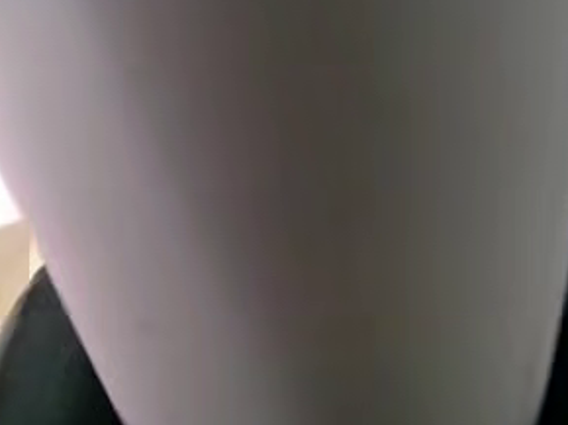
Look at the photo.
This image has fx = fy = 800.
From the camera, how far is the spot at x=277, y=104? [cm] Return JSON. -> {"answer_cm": 5.2}
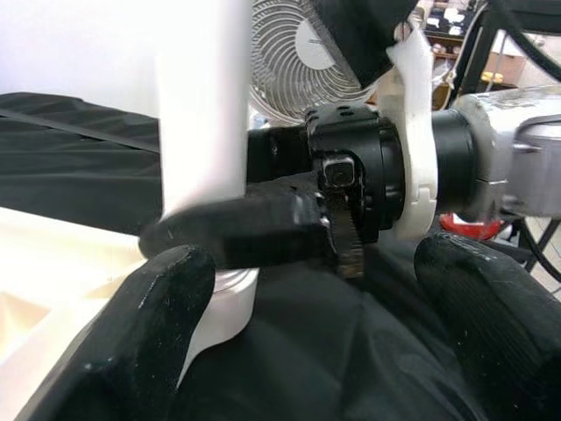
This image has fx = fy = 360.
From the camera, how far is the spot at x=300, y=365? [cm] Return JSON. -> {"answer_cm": 18.5}
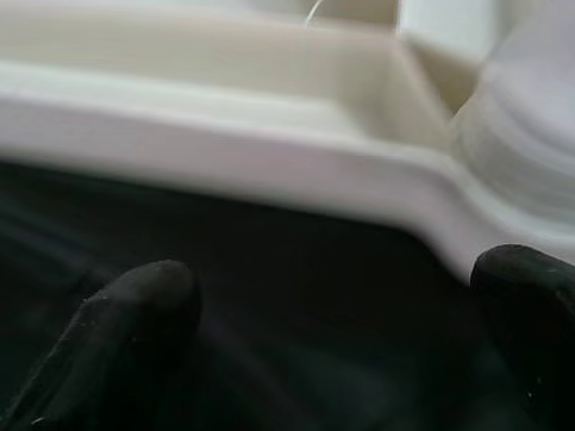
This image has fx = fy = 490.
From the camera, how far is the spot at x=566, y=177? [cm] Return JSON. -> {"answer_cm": 10.4}
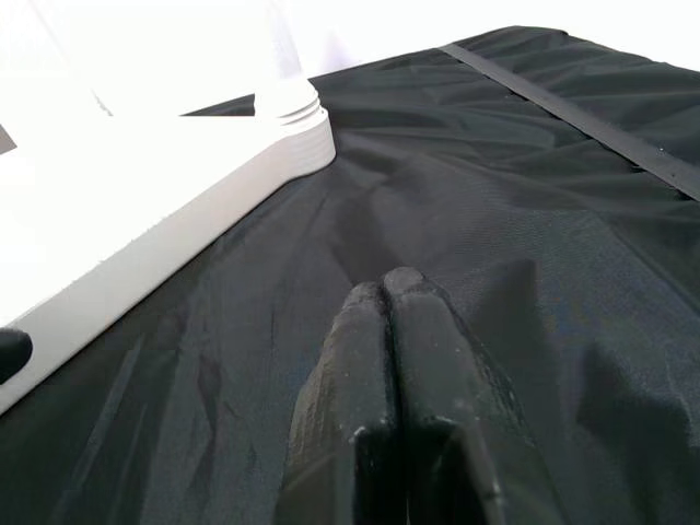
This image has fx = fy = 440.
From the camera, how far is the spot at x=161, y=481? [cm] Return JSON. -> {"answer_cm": 15.9}
